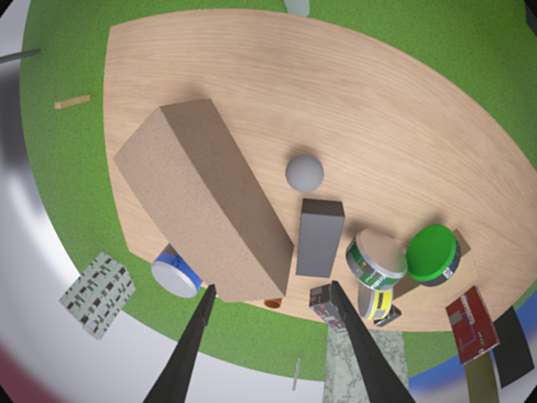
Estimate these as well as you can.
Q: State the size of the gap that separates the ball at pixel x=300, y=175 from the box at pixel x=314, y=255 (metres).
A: 0.021
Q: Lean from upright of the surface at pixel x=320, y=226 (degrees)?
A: 90
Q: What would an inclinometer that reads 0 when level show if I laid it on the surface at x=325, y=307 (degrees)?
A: 1
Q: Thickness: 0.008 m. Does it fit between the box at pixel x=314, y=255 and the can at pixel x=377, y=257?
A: yes
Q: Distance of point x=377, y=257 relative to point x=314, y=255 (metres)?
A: 0.084
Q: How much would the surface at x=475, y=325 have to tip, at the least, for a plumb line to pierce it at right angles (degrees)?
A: 90
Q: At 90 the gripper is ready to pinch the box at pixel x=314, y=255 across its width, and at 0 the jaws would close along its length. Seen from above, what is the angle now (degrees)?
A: 89
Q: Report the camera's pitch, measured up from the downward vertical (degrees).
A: 32
